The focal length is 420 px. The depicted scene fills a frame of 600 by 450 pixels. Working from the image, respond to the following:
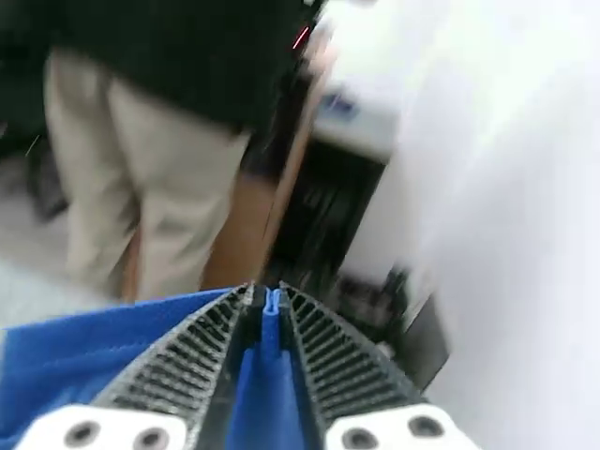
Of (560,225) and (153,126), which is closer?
(153,126)

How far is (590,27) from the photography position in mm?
916

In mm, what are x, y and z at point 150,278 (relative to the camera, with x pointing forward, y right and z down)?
(833, -282, 117)

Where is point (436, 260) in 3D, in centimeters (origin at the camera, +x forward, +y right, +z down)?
(133.5, 44.2, 12.8)

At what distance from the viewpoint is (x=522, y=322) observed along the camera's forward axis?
0.848m

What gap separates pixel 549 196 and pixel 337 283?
0.776 metres

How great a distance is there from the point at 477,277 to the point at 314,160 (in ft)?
1.802

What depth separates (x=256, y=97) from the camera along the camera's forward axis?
66.2 centimetres

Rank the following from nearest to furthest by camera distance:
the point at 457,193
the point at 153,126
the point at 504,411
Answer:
the point at 153,126
the point at 504,411
the point at 457,193

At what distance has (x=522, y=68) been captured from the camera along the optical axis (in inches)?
44.36

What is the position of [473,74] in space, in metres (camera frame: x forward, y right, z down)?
(1.204, 0.503, -0.407)

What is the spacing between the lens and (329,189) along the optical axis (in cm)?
133.0

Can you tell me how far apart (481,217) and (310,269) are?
604 mm

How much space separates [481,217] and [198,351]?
1.178m

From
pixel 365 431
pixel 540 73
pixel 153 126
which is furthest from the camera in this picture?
pixel 540 73

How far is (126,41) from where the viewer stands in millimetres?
581

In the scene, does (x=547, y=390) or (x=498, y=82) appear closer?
(x=547, y=390)

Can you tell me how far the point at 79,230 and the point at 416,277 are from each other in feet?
3.326

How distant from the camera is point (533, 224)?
922 mm

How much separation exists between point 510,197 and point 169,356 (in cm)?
109.9

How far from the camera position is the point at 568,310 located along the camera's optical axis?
0.743 meters

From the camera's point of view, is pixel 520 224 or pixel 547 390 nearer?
pixel 547 390

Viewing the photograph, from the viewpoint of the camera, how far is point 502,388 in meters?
0.838
